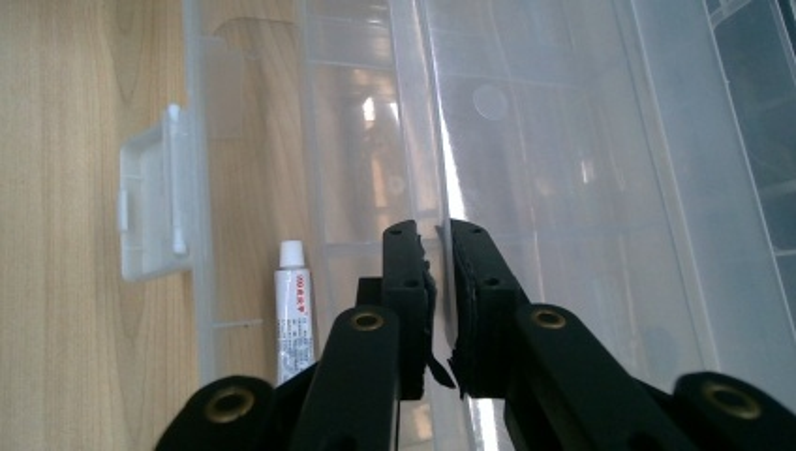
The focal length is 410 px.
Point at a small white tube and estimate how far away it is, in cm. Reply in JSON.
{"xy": [293, 312], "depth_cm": 23.8}
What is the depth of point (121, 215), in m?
0.191
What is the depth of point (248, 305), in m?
0.250
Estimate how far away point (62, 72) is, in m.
0.242
